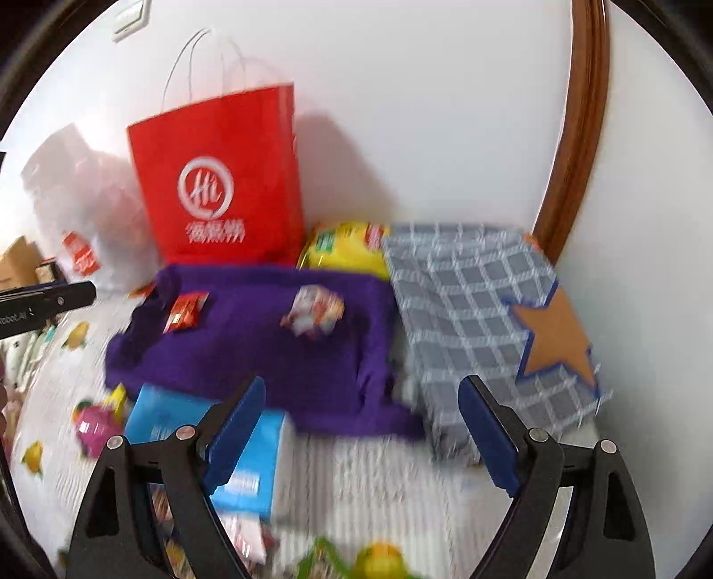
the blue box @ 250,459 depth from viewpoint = 16 cm
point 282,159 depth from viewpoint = 26 cm
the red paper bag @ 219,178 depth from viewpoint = 28 cm
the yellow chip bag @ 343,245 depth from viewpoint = 38 cm
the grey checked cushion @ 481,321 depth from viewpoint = 32 cm
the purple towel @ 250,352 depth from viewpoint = 29 cm
